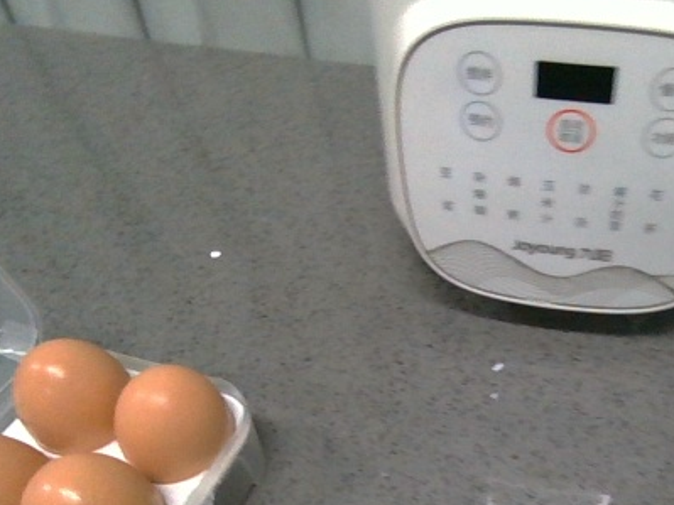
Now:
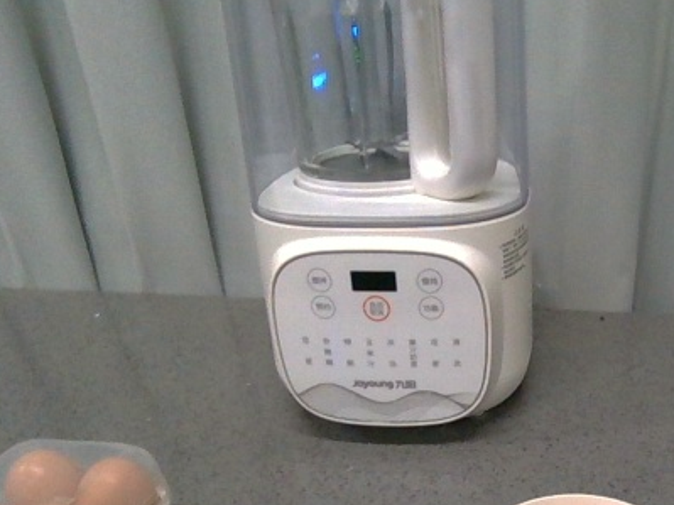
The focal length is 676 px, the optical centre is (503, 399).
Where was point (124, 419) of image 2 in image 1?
[184, 250]
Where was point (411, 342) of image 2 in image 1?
[618, 191]
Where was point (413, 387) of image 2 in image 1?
[606, 260]
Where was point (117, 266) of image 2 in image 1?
[166, 3]
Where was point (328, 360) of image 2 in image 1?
[479, 207]
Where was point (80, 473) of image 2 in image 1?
[120, 383]
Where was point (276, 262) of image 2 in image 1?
[407, 30]
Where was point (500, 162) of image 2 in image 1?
out of view
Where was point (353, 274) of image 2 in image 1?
[541, 67]
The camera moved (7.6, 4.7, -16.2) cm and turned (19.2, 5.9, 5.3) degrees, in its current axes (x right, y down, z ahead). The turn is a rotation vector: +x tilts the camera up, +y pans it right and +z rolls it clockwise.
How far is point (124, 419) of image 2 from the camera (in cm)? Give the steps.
Match in image 1: (184, 250)
Lens distortion: small
With the camera's turn undone = (184, 250) rotated by (-19.2, -5.9, -5.3) degrees = (95, 512)
Shift in y = 512 − 419 = 93 px
Pixels from centre = 512 − 399 = 113 px
Depth = (focal length × move down − pixels from centre × move ahead) ÷ shift = (676 × 4.7 − 113 × (-16.2)) ÷ 93 = (3177.2 − (-1830.6)) ÷ 93 = 5007.8 ÷ 93 = 53.8 cm
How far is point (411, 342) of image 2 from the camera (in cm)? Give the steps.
Match in image 1: (618, 191)
Lens distortion: small
With the camera's turn undone = (618, 191) rotated by (-19.2, -5.9, -5.3) degrees = (535, 419)
Shift in x = 535 − 411 = 124 px
Pixels from centre = 535 − 503 = 32 px
Depth = (focal length × move right − pixels from centre × move ahead) ÷ shift = (676 × 7.6 − 32 × (-16.2)) ÷ 124 = (5137.6 − (-518.4)) ÷ 124 = 5656 ÷ 124 = 45.6 cm
